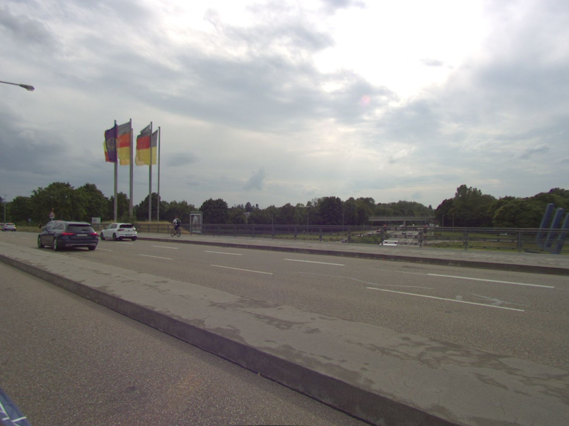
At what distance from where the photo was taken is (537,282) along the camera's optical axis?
9.70 meters

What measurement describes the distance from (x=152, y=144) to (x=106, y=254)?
57.4 m

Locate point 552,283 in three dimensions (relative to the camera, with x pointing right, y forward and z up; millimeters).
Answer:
(6978, 9532, -1798)

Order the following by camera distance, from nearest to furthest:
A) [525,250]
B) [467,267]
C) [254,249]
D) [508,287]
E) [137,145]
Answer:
1. [508,287]
2. [467,267]
3. [525,250]
4. [254,249]
5. [137,145]

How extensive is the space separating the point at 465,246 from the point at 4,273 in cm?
1836

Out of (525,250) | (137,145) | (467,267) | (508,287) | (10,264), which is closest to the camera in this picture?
(508,287)

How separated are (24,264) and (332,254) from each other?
12247 millimetres

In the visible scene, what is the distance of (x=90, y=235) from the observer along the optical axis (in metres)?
15.9

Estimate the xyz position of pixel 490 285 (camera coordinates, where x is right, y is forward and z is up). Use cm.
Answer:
(513, 905, -175)

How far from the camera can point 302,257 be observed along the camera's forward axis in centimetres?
1657

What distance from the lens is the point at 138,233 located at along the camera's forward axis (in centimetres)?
2802

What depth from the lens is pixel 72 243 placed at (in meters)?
15.4

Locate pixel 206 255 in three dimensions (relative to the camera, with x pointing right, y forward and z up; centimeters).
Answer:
(-377, 1703, -199)

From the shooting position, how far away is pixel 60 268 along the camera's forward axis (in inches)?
346

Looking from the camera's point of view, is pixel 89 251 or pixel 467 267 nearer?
pixel 467 267

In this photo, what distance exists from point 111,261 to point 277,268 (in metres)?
6.51

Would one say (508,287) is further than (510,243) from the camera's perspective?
No

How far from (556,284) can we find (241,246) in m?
15.8

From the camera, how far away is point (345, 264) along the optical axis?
44.2ft

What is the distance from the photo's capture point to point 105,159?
67088mm

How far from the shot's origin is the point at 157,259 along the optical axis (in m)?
14.1

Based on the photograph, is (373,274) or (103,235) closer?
(373,274)

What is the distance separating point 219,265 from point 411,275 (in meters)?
6.41
